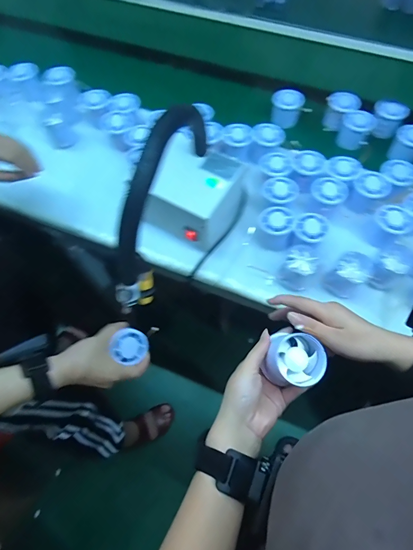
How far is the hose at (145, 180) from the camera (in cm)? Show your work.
Edges: (199, 113), (117, 261)
True span ≈ 22.4 cm
Apparent span = √((199 - 117)² + (261 - 113)²) = 169 px
Focal length ≈ 330 px
Depth = focal length × true span / apparent span = 330 × 22.4 / 169 = 43.7 cm
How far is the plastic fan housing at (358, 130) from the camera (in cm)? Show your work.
Edges: (362, 110), (349, 150)
True span ≈ 8.7 cm
Apparent span = √((362 - 349)² + (150 - 110)²) = 42 px
Depth = focal length × true span / apparent span = 330 × 8.7 / 42 = 68.4 cm
